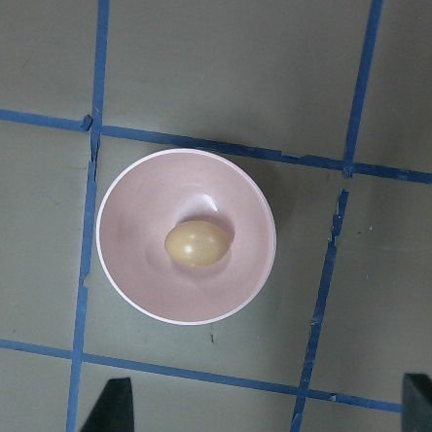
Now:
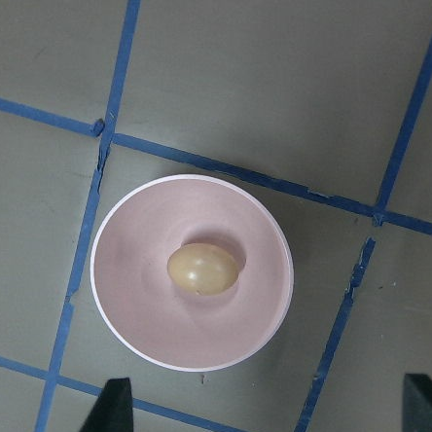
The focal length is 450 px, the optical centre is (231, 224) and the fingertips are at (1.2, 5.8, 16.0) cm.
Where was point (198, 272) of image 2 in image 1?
[193, 246]
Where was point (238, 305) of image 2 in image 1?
[232, 268]
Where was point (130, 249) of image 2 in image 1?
[131, 229]
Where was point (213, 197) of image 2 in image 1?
[197, 170]
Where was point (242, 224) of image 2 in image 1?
[227, 193]
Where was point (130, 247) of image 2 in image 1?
[130, 227]
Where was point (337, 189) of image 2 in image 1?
[307, 149]
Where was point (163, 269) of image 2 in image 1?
[163, 246]
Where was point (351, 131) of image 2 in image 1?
[312, 96]
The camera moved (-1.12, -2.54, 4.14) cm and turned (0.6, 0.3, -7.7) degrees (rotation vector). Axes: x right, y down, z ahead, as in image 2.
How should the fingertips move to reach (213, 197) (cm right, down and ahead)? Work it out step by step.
Same point in image 1: (197, 170)
Lens distortion: small
With the camera's turn undone = (197, 170) rotated by (-0.6, -0.3, 7.7) degrees = (202, 171)
Disparity in y = 171 - 197 = -26 px
Pixels from centre = 171 - 224 = -53 px
Depth = (focal length · move down - pixels from centre · move ahead) / disparity = (450 · (-2.54) - (-53) · 4.14) / (-26) = (-1143 - (-219.42)) / (-26) = -923.58 / (-26) = 35.5 cm
Right of the camera = (x - centre x) · depth / focal length = (213 - 231) · 35.5 / 450 = -1.4 cm
Down from the camera = (y - centre y) · depth / focal length = (197 - 224) · 35.5 / 450 = -2.1 cm
From the fingertips = (right, down, depth) - fingertips = (-1.4, -2.1, 35.5) - (1.2, 5.8, 16.0) = (-2.6, -7.9, 19.5) cm
Between the fingers? no
